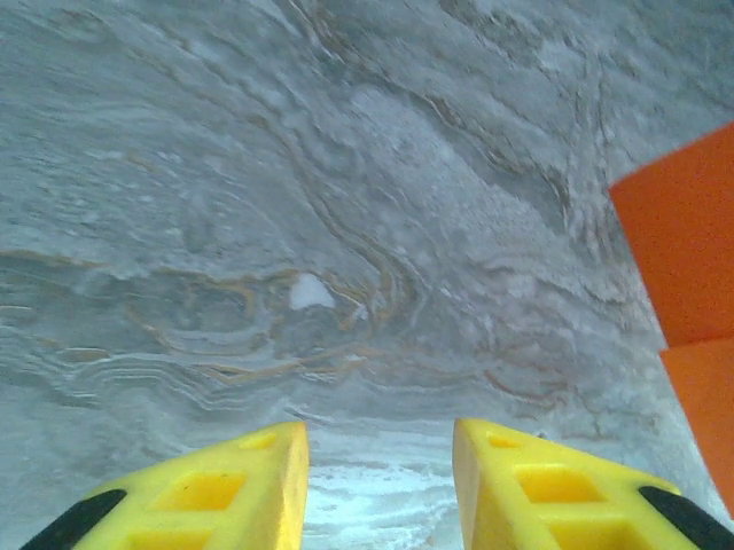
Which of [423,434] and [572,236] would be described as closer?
[423,434]

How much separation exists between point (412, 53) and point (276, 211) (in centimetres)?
14.9

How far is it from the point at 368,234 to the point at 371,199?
20 mm

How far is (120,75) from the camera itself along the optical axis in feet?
0.666

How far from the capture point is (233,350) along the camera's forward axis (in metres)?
0.193

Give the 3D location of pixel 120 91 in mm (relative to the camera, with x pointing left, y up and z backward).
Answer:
(114, 83, -201)

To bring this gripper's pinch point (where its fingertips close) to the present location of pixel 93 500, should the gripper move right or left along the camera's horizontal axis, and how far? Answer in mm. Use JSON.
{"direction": "left", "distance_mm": 40}

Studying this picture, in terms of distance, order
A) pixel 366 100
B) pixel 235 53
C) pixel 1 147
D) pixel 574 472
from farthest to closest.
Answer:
pixel 366 100
pixel 235 53
pixel 1 147
pixel 574 472

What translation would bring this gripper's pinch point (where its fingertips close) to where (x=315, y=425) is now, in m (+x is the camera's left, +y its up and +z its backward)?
(0.026, -0.031, -0.106)

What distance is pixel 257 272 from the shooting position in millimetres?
206

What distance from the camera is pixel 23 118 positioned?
18.1 centimetres

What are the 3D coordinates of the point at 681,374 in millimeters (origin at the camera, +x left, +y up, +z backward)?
(-171, -54, -246)

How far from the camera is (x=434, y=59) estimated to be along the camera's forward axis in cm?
29.3

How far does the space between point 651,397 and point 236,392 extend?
26.8cm

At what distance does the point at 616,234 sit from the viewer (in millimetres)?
327

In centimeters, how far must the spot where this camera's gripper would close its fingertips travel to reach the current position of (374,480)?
12.5

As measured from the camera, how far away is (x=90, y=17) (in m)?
0.204

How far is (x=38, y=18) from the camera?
194 mm

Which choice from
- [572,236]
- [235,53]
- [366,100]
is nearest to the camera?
[235,53]

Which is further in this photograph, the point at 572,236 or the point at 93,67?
the point at 572,236

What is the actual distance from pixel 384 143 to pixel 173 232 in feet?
0.412

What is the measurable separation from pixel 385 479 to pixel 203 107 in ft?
0.644

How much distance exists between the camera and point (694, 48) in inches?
18.28

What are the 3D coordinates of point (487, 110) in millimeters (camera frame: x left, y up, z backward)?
(-78, 112, -302)

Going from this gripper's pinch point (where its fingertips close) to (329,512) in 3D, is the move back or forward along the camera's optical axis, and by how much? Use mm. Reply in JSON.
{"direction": "forward", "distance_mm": 99}

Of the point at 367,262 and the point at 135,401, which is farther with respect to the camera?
the point at 367,262

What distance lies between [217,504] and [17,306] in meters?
0.142
